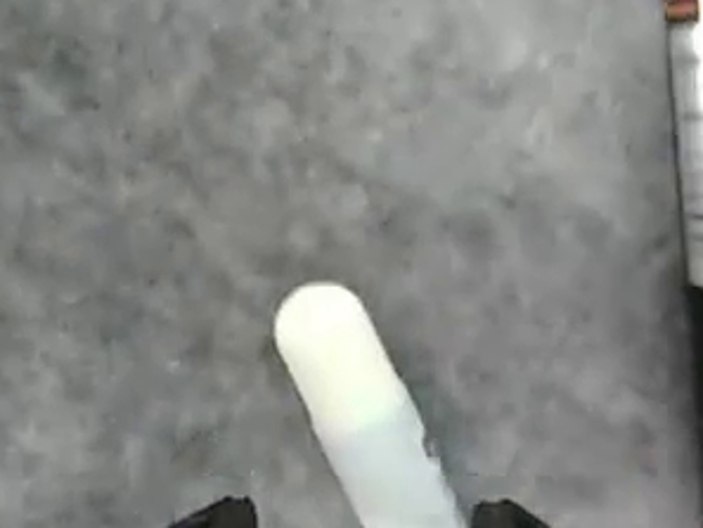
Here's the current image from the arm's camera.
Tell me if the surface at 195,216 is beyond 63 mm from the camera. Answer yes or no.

Yes

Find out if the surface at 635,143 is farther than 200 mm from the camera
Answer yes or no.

No

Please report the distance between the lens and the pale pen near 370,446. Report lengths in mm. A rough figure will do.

126 mm

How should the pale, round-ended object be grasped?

Gently, across its narrow width

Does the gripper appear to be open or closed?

Open

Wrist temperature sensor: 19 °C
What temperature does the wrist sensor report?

19 °C

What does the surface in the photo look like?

A mottled grey surface

